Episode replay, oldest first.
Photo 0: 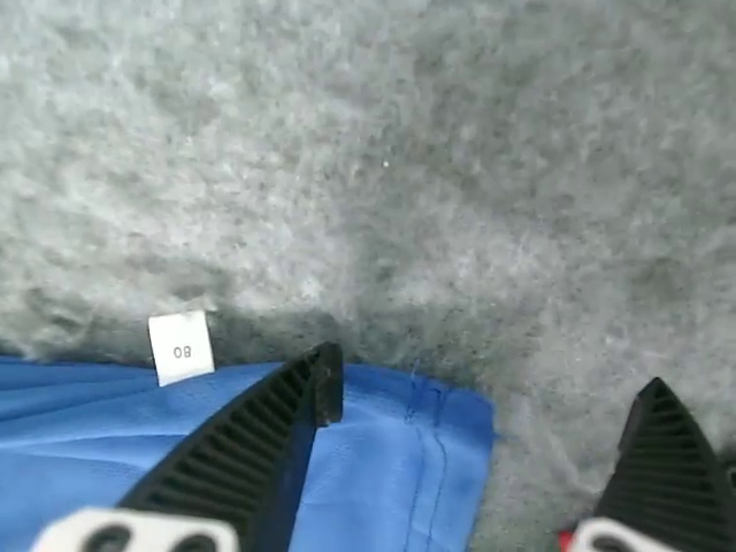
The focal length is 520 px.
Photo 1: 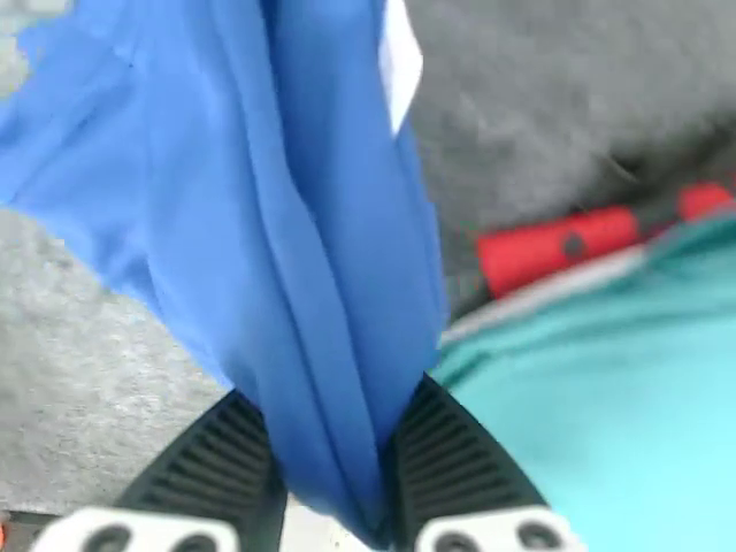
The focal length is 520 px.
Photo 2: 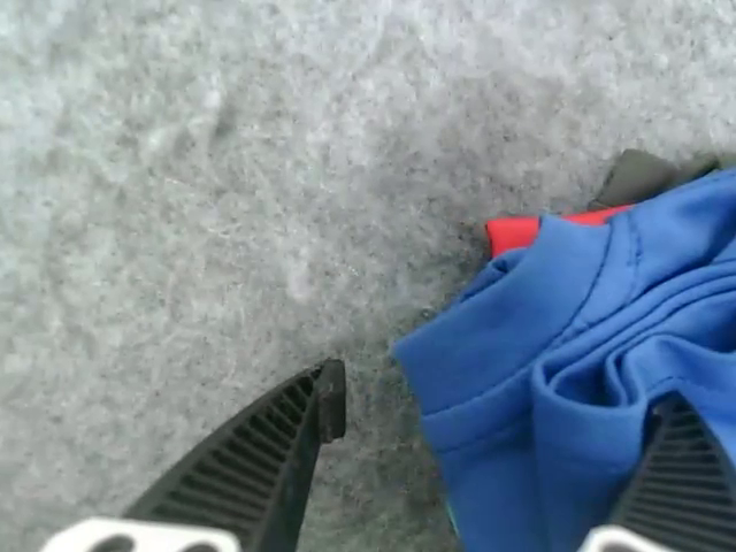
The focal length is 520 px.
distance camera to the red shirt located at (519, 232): 14 cm.
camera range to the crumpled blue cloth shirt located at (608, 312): 11 cm.
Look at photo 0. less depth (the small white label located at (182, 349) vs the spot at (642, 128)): The spot at (642, 128).
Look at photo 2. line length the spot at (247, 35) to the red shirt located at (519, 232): 9 cm.
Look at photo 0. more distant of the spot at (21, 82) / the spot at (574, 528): The spot at (574, 528).
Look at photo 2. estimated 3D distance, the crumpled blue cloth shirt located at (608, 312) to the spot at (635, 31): 10 cm.
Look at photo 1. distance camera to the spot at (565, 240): 18 cm.
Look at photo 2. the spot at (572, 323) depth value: 11 cm.
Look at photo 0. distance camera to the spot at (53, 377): 13 cm.
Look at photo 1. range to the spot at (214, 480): 9 cm.
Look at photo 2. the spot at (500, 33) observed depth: 15 cm.
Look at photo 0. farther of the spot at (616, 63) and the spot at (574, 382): The spot at (574, 382).
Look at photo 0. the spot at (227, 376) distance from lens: 14 cm.
